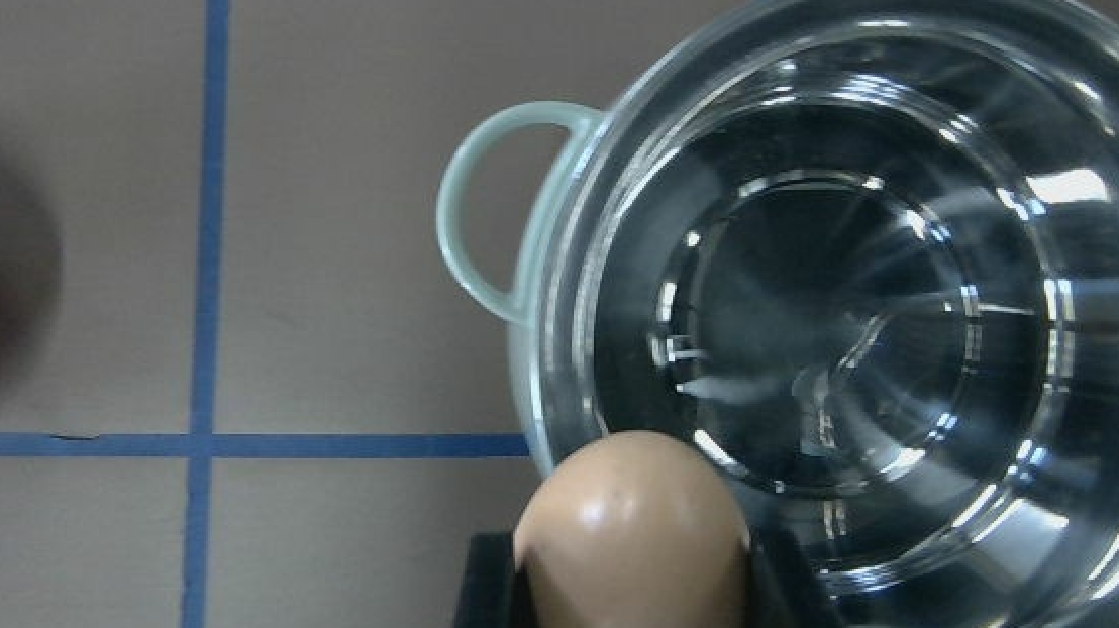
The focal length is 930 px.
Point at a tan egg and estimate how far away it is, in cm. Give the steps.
Location: (629, 538)
Edges: (530, 583), (746, 583)
Size in pixels = 746 - 530 = 216 px
Physical size: about 3.5 cm
Depth = focal length * physical size / size in pixels = 930 * 3.5 / 216 = 15.1 cm
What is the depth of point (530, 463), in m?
0.408
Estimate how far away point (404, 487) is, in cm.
40.3
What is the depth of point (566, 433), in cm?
28.3
